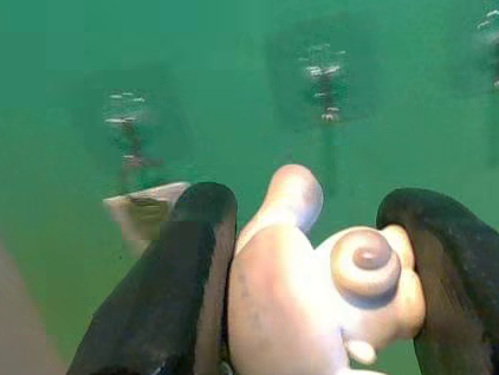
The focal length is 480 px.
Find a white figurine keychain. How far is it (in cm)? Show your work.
Position in the image: (311, 309)
Endpoints: (228, 306), (423, 306)
Span in the image = 423 - 228 = 195 px
Real span ~ 3.2 cm
Depth = focal length * real span / span in the image = 480 * 3.2 / 195 = 7.9 cm
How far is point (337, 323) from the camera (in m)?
0.07
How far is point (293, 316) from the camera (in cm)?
7.2
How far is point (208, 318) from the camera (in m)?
0.07
